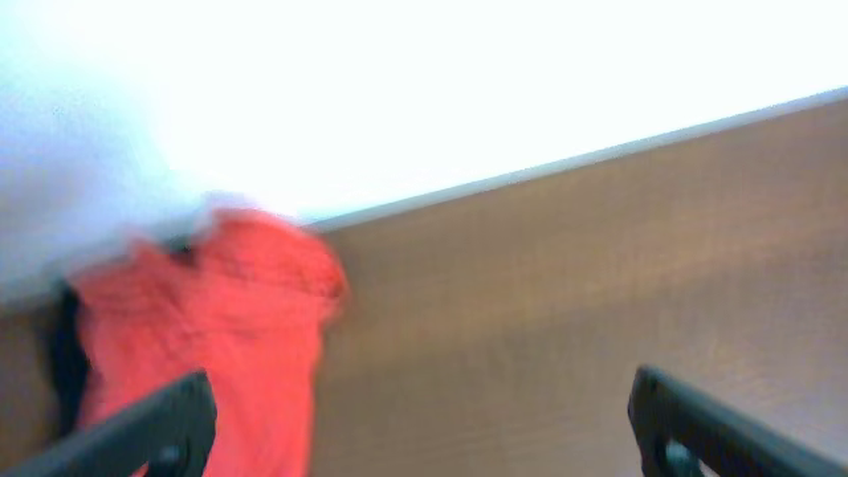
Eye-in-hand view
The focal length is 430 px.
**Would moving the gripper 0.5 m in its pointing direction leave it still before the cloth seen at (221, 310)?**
no

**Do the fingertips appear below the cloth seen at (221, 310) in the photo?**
yes

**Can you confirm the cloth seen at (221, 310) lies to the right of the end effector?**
no

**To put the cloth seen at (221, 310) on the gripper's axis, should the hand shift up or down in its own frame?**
down

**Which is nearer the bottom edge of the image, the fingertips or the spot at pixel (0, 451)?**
the spot at pixel (0, 451)

